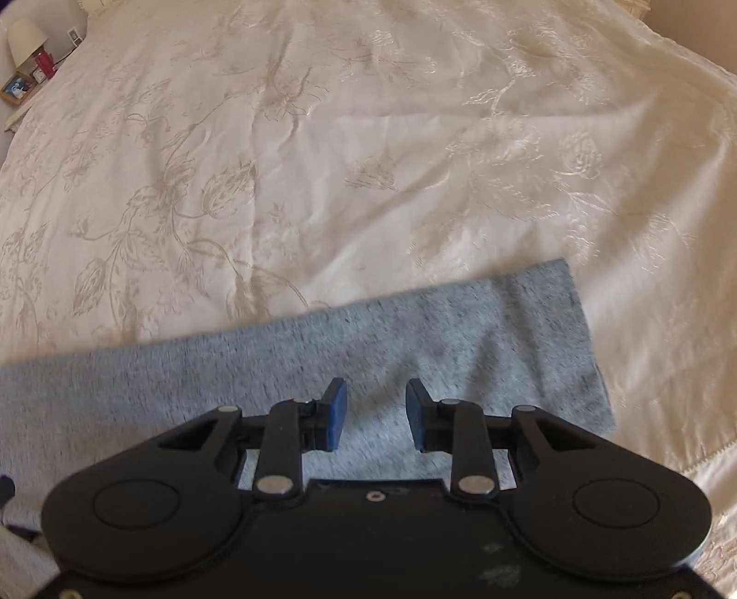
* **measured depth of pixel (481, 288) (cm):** 20.6
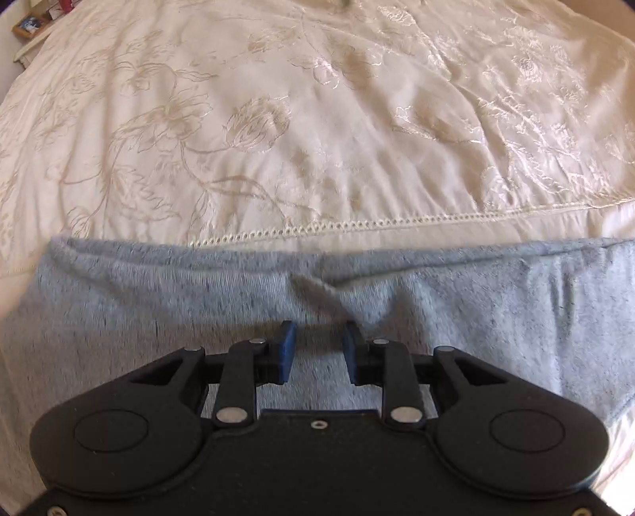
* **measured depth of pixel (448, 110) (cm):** 21.6
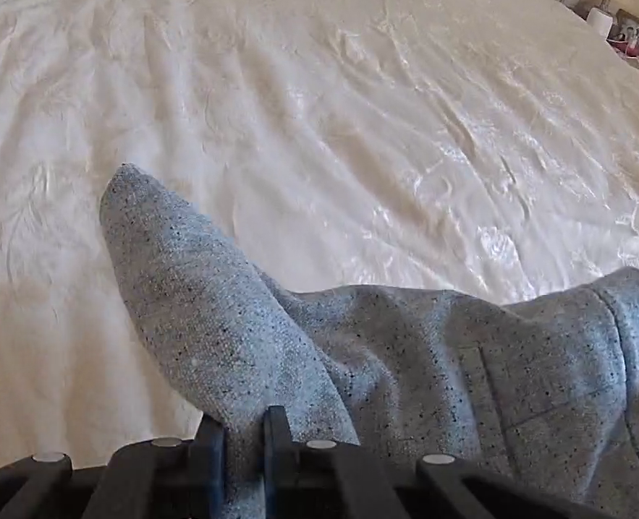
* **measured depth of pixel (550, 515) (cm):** 7.7
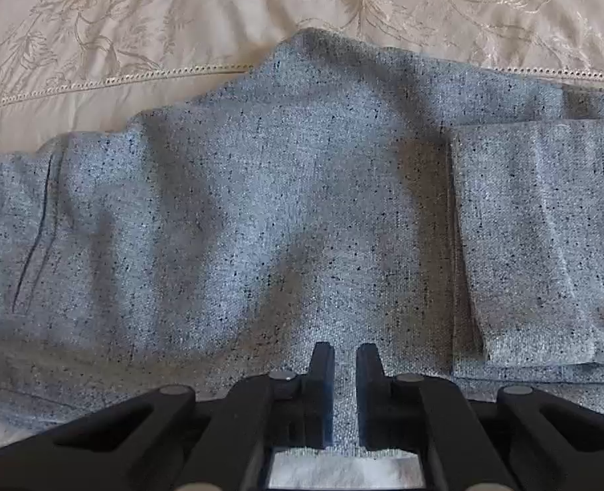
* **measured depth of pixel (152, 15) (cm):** 37.6
